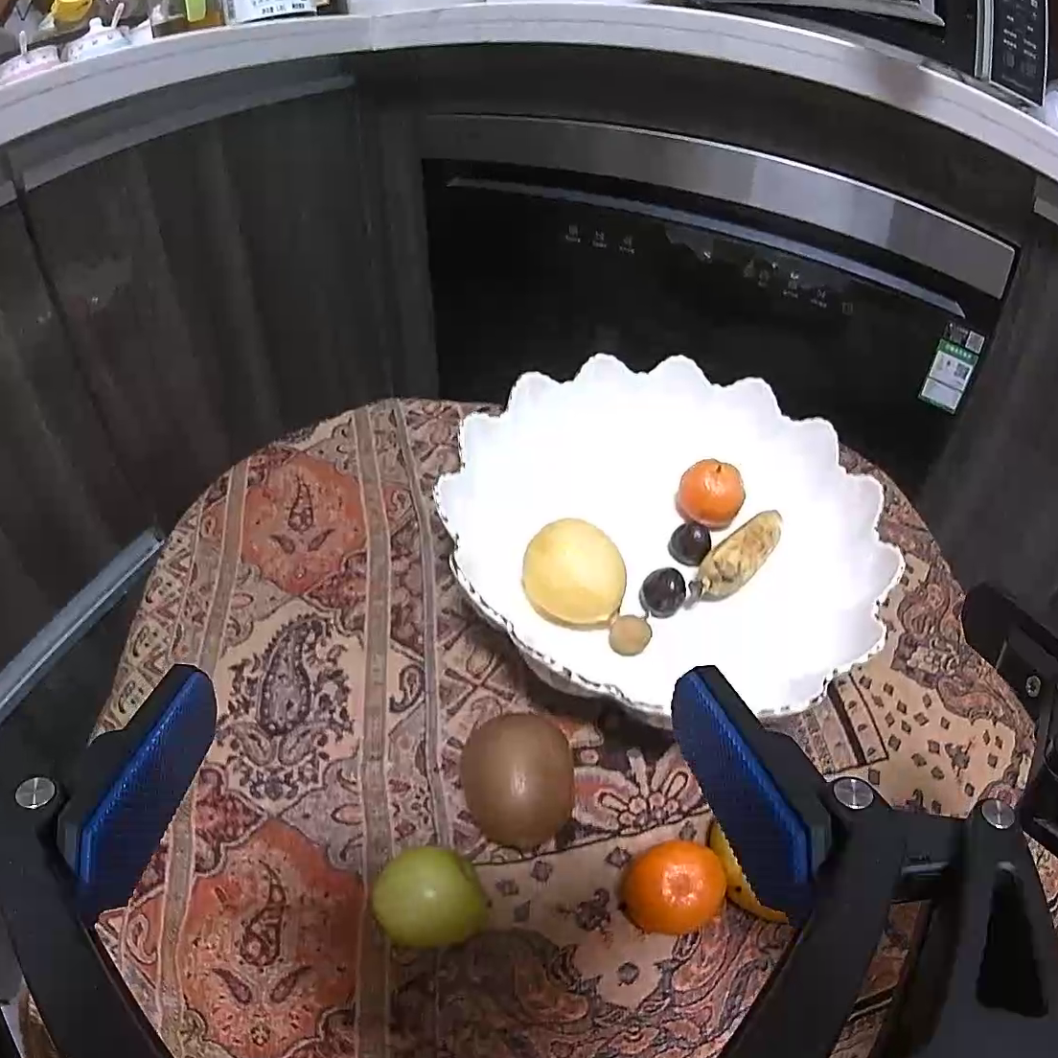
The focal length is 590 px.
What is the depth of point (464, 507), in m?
0.343
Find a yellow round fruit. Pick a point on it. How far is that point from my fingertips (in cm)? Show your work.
Where the fingertips would meet: at (441, 659), depth ≈ 13.1 cm
Yellow round fruit: at (575, 571), depth ≈ 30.8 cm
Ahead = object depth - fingertip depth = 30.8 - 13.1 = 17.7 cm
Right of the fingertips ≈ 7.1 cm
Down from the fingertips ≈ 0.0 cm
Distance = sqrt(ahead^2 + right^2 + down^2) = sqrt(17.7^2 + 7.1^2 + 0.0^2) = 19.1 cm
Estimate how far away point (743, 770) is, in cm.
7.7
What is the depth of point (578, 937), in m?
0.212
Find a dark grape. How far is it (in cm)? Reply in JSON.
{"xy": [660, 592], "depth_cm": 32.3}
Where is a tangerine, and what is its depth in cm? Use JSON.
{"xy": [677, 883], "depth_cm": 19.9}
